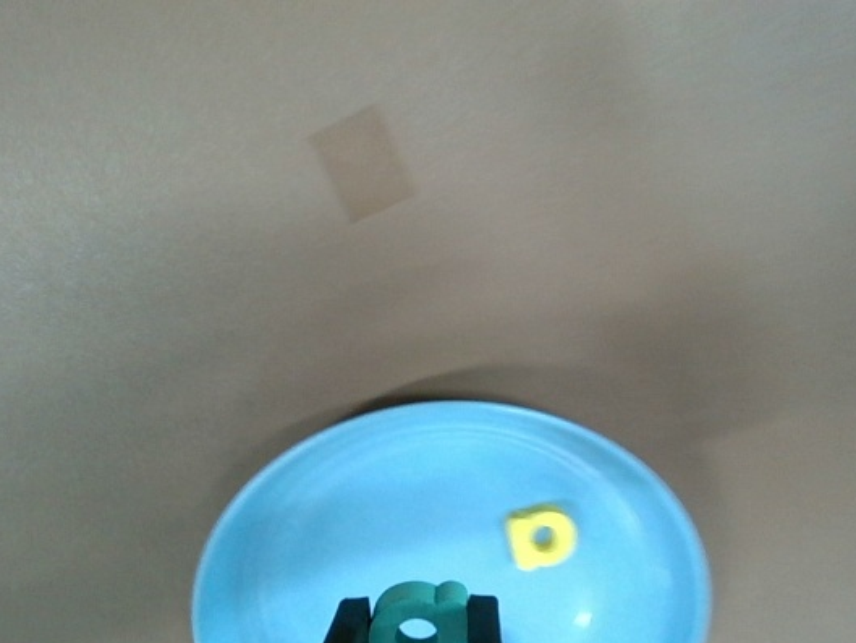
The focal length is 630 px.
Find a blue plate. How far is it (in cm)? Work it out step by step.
Location: (397, 494)
Edges: (203, 556), (701, 547)
Size in the image = √((701 - 203)² + (556 - 547)²) = 498 px
True size ≈ 18.1 cm
Depth = focal length · true size / size in the image = 630 · 18.1 / 498 = 22.9 cm
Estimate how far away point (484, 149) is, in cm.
20.0
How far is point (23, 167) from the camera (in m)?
0.195
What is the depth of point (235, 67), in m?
0.188
